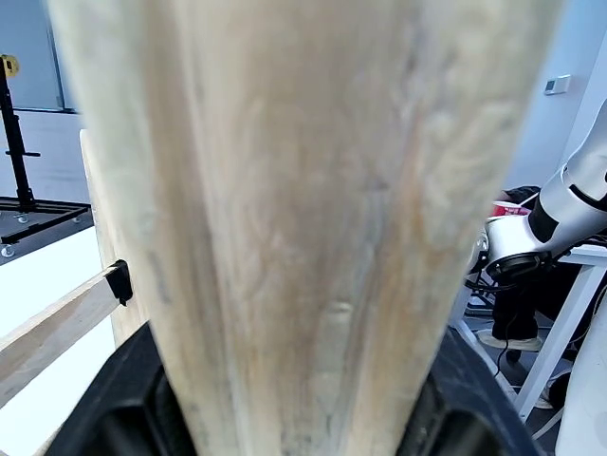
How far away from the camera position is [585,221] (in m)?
0.315

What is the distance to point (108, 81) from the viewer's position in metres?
0.043

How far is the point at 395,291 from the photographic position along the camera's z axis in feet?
0.171

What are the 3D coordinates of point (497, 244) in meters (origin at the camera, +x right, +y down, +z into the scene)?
(0.250, -0.006, 0.371)

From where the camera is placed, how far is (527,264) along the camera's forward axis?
35.6 centimetres

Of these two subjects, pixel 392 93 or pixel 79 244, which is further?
pixel 79 244

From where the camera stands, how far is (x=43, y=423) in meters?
0.242

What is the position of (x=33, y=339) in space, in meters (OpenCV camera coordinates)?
(-0.134, 0.045, 0.142)

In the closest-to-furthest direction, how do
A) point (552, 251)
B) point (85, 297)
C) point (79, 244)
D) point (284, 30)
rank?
point (284, 30), point (85, 297), point (552, 251), point (79, 244)

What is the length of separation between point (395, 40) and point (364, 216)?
0.025 metres

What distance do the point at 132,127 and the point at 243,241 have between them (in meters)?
0.024

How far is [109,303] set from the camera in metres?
0.191

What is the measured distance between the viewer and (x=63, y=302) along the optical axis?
0.163 metres

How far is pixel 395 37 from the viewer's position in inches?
1.62

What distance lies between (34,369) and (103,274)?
0.065 meters

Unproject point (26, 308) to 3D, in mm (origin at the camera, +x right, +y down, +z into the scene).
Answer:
(-363, 77, 374)

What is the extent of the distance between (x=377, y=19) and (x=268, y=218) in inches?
1.27

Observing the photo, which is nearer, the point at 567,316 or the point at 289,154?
the point at 289,154

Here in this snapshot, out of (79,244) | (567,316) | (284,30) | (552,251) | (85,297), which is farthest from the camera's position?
(567,316)

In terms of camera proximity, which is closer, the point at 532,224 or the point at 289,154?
the point at 289,154

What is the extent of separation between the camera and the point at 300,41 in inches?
1.58

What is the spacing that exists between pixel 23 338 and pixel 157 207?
5.96 inches

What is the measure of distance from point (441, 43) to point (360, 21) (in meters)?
0.012
